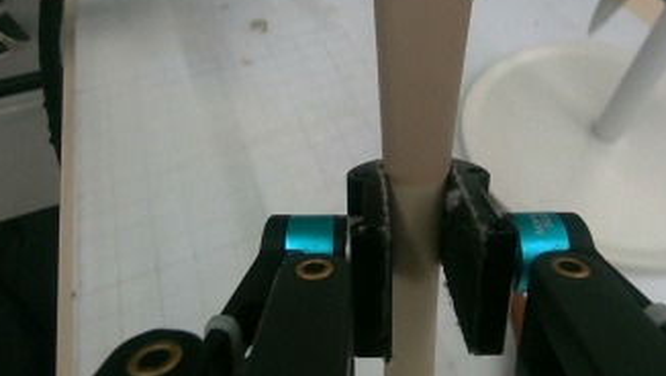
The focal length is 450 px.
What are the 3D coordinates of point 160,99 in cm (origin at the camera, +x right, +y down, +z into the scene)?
(-14.3, -7.4, 38.0)

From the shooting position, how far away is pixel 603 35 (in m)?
0.381

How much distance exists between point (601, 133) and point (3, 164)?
4.806ft

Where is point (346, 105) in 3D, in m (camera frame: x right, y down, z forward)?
(0.011, -0.067, 0.357)

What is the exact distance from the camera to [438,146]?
8.0cm

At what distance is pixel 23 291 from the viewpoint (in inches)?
17.42

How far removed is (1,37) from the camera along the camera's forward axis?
151.9cm

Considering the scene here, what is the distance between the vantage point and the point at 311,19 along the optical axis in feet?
1.411

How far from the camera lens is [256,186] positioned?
0.316m

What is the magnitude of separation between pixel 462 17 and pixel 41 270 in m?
0.507

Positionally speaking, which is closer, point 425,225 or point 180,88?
point 425,225

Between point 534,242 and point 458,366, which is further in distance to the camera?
point 458,366

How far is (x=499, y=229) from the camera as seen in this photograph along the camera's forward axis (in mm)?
71

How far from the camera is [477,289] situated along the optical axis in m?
0.074

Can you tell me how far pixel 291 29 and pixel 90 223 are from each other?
0.241m

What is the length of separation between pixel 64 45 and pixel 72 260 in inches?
10.28

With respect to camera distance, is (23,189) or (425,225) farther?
(23,189)
